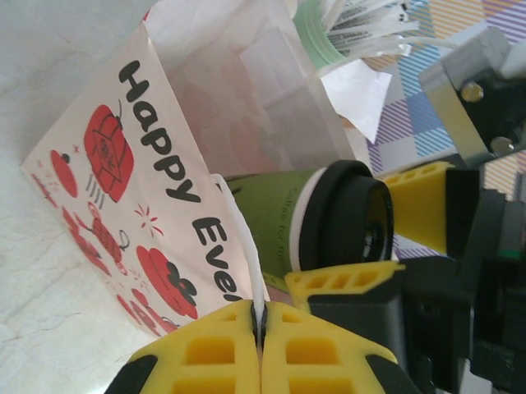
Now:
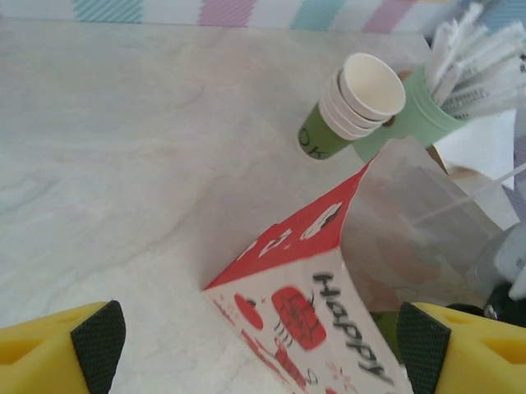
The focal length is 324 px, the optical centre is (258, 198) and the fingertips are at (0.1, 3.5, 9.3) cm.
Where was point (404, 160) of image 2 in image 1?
[266, 19]
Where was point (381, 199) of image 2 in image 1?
[240, 75]
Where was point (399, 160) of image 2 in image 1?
[260, 18]
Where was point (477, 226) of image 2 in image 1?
[320, 116]
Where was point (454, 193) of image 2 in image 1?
[303, 65]
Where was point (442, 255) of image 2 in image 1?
[284, 148]
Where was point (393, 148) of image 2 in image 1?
[255, 5]
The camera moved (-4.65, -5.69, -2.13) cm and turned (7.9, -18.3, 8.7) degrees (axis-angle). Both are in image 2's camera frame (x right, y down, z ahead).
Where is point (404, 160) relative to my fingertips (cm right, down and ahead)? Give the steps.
Same point in image 1: (266, 19)
Lens distortion: small
Corrected for the turn = (266, 19) rotated by (-7.9, 18.3, -8.7) degrees = (345, 60)
Parallax in y = 60 - 160 = -100 px
Pixels from centre = 60 - 198 = -138 px
Depth = (focal length * move down - pixels from centre * move ahead) / parallax = (324 * (-5.69) - (-138) * (-2.13)) / (-100) = (-1843.56 - 293.94) / (-100) = -2137.5 / (-100) = 21.4 cm
Right of the camera = (x - centre x) * depth / focal length = (404 - 258) * 21.4 / 324 = 9.6 cm
Down from the camera = (y - centre y) * depth / focal length = (160 - 198) * 21.4 / 324 = -2.5 cm
From the fingertips = (right, down, depth) - fingertips = (9.6, -2.5, 21.4) - (0.1, 3.5, 9.3) = (9.5, -6.0, 12.1) cm
Between the fingers? no
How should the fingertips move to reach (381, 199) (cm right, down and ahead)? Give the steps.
Same point in image 1: (240, 75)
Lens distortion: small
Corrected for the turn = (240, 75) rotated by (-7.9, 18.3, -8.7) degrees = (329, 118)
Parallax in y = 118 - 199 = -81 px
Pixels from centre = 118 - 198 = -80 px
Depth = (focal length * move down - pixels from centre * move ahead) / parallax = (324 * (-5.69) - (-80) * (-2.13)) / (-81) = (-1843.56 - 170.4) / (-81) = -2013.96 / (-81) = 24.9 cm
Right of the camera = (x - centre x) * depth / focal length = (381 - 258) * 24.9 / 324 = 9.5 cm
Down from the camera = (y - centre y) * depth / focal length = (199 - 198) * 24.9 / 324 = 0.1 cm
From the fingertips = (right, down, depth) - fingertips = (9.5, 0.1, 24.9) - (0.1, 3.5, 9.3) = (9.4, -3.4, 15.6) cm
Between the fingers? no
